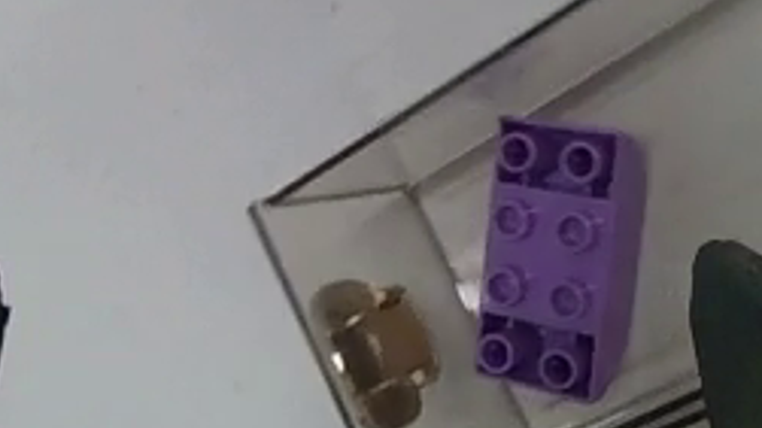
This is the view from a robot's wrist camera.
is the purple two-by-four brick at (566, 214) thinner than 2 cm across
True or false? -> false
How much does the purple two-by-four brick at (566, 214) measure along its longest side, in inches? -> 2.4 in.
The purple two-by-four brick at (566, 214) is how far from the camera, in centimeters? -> Approximately 27.2 cm.
